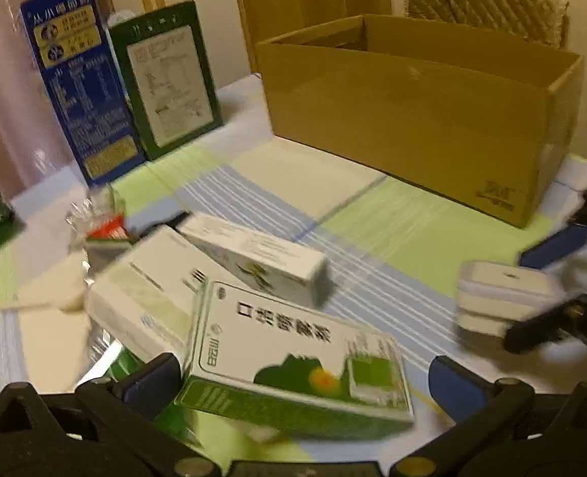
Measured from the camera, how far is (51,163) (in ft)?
3.98

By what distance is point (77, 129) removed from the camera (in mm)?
413

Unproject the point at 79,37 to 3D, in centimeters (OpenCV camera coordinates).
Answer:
(-26.1, -24.9, 36.1)

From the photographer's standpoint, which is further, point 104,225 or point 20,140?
point 20,140

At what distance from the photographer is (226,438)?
7.89 inches

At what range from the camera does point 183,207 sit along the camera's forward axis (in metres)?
0.40

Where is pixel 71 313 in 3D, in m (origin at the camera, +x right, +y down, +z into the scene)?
(-0.204, 0.065, 0.301)

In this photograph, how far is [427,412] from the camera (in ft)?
0.63

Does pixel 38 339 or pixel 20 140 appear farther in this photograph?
pixel 20 140

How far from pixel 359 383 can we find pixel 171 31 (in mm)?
475

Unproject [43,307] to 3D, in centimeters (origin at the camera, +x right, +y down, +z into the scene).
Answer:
(-24.8, 6.3, 31.3)

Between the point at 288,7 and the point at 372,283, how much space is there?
70.8cm

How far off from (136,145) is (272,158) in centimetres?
19.8

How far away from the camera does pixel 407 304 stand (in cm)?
25.8

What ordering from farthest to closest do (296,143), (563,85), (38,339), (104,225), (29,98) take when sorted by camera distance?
(29,98), (296,143), (104,225), (38,339), (563,85)

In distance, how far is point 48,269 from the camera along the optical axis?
1.174ft

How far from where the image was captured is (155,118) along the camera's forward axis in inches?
18.81

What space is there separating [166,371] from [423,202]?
0.29 metres

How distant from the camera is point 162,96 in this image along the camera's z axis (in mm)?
470

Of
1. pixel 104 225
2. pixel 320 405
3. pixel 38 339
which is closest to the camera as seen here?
pixel 320 405

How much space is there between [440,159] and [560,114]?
122mm

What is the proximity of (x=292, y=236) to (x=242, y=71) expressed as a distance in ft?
1.95

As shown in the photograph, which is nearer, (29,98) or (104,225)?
(104,225)
